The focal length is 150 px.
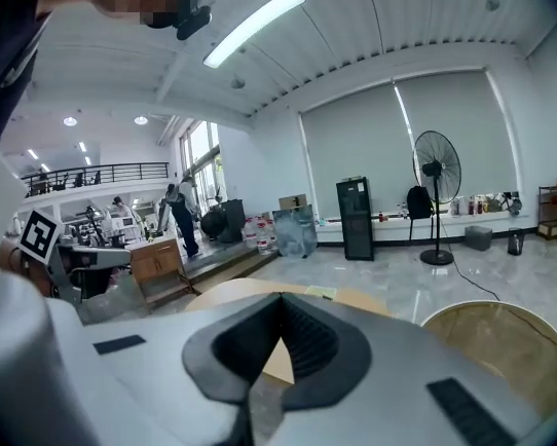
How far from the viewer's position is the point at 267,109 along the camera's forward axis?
9.071ft

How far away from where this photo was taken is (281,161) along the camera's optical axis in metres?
3.000

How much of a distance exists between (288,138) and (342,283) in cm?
266.3

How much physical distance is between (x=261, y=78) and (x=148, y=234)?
2.862m

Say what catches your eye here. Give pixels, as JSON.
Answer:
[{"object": "black pedestal fan", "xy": [433, 190]}, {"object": "railed mezzanine gallery", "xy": [105, 172]}]

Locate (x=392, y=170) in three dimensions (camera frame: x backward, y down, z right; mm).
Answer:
(-2044, -820, 1787)

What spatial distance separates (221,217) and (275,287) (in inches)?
103.16

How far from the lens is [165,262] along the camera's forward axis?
5.206 feet

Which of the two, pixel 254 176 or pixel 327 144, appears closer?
pixel 327 144

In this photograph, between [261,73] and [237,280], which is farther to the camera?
[261,73]

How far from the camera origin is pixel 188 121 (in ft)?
16.534

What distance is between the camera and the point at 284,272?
209.0cm

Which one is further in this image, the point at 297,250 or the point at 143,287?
the point at 297,250

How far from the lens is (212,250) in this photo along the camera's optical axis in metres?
2.828

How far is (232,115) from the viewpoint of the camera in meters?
2.726

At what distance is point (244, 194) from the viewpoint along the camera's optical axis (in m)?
3.805

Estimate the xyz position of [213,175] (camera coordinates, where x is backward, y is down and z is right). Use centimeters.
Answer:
(-492.6, -160.8, -222.1)

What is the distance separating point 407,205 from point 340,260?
1.348m
